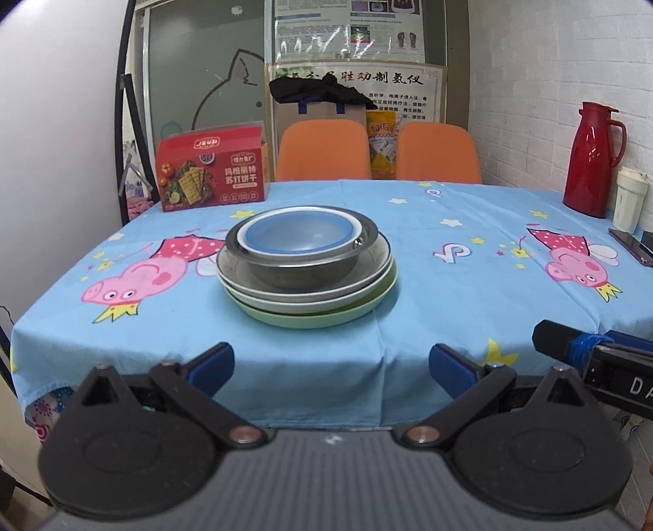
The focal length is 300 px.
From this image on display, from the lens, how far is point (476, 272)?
0.332m

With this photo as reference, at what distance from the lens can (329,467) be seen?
5.0 cm

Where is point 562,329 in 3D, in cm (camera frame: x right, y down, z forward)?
(11.7, 3.0, 12.5)

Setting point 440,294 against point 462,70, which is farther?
point 462,70

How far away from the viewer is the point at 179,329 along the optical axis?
24.8 cm

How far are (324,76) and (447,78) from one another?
2.166ft

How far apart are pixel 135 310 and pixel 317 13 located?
5.373 ft

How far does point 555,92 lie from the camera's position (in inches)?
27.12

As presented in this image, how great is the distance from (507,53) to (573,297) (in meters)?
1.236

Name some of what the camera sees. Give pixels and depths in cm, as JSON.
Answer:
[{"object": "steel bowl", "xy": [302, 270], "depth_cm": 23.3}, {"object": "blue cartoon tablecloth", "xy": [429, 294], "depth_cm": 29.6}, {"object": "blue-rimmed bowl", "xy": [296, 235], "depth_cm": 30.7}, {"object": "red cracker box", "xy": [210, 174], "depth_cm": 54.1}, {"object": "green plate", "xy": [327, 321], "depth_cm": 24.5}]

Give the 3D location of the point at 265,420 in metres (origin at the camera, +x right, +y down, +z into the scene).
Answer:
(-0.061, 0.125, 0.231)

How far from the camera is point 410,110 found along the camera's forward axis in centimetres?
142.6

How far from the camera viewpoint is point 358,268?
26.4 centimetres

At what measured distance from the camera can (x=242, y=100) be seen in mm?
1420

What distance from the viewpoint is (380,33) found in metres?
1.208

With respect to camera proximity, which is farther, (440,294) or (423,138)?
(423,138)

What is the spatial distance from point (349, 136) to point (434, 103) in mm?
703

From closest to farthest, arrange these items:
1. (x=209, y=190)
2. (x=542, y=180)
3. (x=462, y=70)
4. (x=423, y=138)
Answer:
(x=209, y=190)
(x=542, y=180)
(x=423, y=138)
(x=462, y=70)
